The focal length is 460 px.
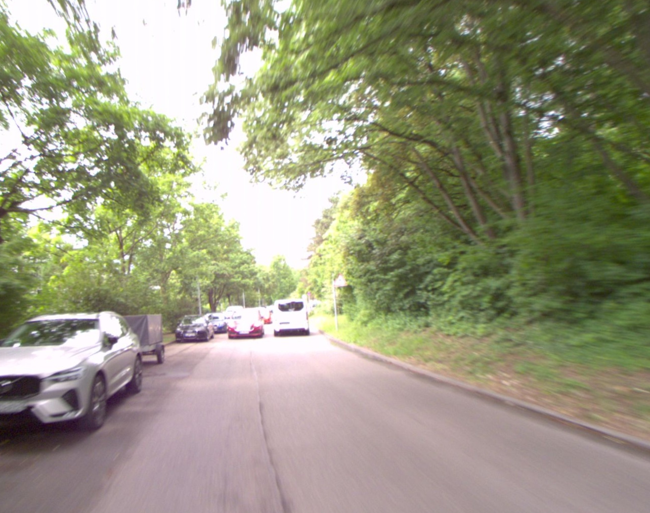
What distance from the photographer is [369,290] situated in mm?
20475

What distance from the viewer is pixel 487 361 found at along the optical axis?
10.6m

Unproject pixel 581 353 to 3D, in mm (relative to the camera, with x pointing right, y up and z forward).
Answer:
(4076, -1672, 8704)

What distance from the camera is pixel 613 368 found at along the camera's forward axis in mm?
7777

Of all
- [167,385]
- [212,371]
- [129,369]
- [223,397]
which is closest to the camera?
[129,369]

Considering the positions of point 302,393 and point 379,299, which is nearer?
point 302,393

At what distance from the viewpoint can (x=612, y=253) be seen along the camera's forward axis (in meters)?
9.02

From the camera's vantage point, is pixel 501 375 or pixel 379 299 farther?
pixel 379 299

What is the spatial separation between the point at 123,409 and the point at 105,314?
12473mm

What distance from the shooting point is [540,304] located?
1107 cm

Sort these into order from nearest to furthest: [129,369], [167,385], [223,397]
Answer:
[129,369] < [223,397] < [167,385]

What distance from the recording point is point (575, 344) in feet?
30.3

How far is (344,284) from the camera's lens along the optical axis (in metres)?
24.3

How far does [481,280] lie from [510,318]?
6.46 feet

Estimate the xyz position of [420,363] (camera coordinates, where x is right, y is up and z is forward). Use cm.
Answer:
(229, -278, 1247)

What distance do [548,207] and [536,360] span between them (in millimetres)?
2807

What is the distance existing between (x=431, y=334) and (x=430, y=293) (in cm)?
223

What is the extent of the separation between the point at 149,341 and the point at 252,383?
388cm

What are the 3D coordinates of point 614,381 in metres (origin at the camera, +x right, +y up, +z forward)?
(3.91, -1.82, 7.45)

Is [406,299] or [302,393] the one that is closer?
[302,393]

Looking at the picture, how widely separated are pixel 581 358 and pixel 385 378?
3.79 metres

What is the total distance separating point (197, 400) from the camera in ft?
27.3

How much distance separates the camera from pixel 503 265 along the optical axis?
14.8 m
